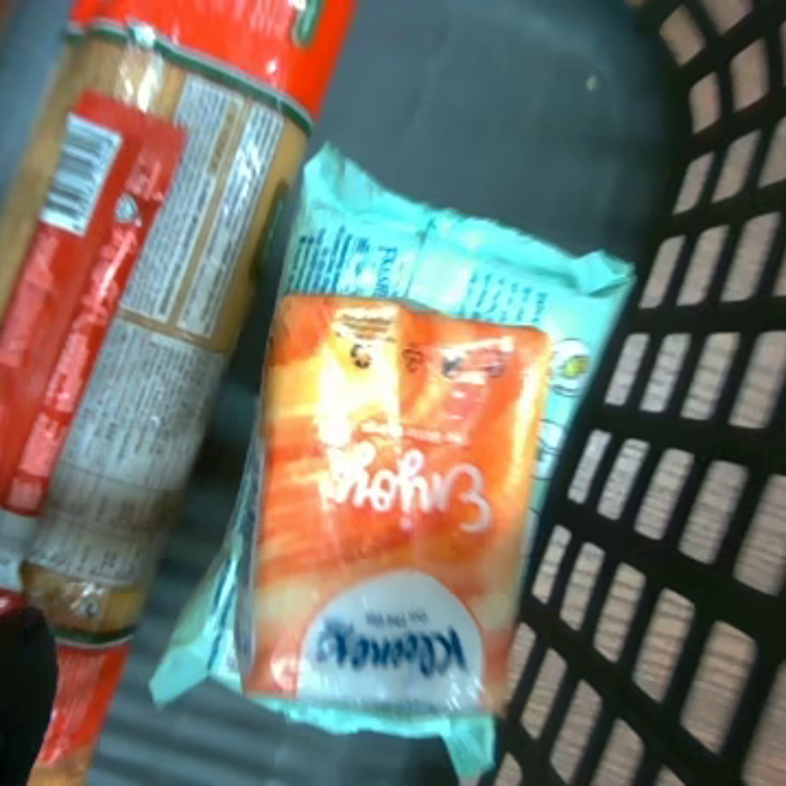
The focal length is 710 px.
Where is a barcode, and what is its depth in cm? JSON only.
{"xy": [92, 143], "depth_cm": 21.3}
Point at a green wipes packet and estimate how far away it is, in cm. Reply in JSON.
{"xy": [378, 247], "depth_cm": 15.4}
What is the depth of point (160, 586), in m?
0.25
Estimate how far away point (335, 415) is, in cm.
12.8
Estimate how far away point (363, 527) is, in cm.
13.0
